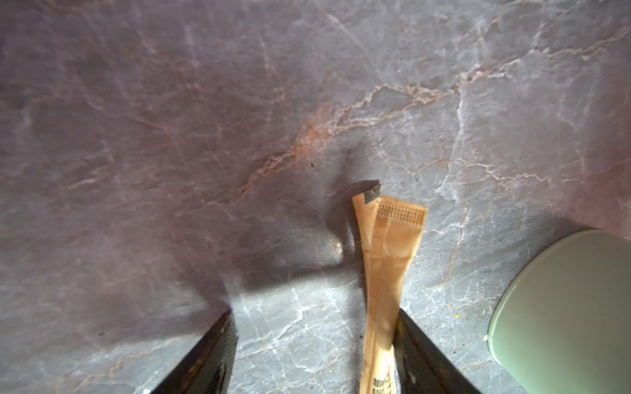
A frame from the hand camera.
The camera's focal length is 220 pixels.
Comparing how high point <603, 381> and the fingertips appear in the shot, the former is lower.
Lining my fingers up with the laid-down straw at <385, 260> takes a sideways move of 0.028 m to the right.
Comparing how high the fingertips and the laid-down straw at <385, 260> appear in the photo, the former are lower.
